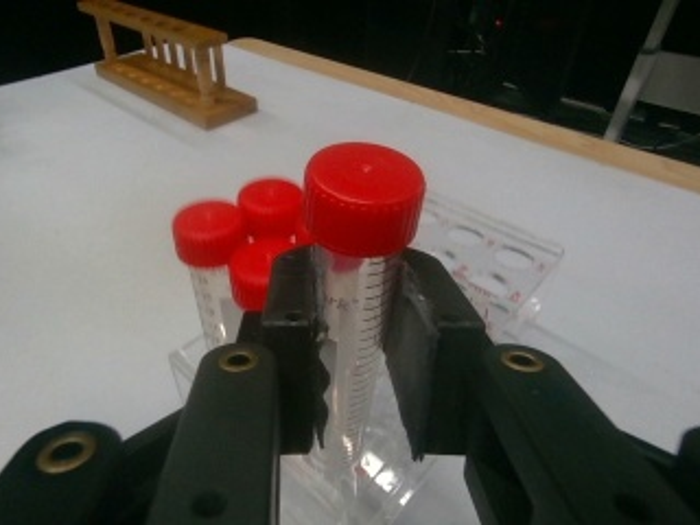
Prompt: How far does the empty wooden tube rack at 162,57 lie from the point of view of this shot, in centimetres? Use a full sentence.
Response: The empty wooden tube rack at 162,57 appears at a camera distance of 56.7 cm.

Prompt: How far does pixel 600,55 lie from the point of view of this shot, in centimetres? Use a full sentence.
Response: Pixel 600,55 appears at a camera distance of 196.4 cm.

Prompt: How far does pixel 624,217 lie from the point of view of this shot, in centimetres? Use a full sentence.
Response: Pixel 624,217 appears at a camera distance of 37.2 cm.

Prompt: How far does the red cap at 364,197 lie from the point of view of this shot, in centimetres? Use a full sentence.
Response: The red cap at 364,197 appears at a camera distance of 7.3 cm.

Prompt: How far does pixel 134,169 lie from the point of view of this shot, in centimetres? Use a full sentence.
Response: Pixel 134,169 appears at a camera distance of 39.9 cm.

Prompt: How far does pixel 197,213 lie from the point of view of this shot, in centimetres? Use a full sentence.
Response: Pixel 197,213 appears at a camera distance of 13.0 cm.

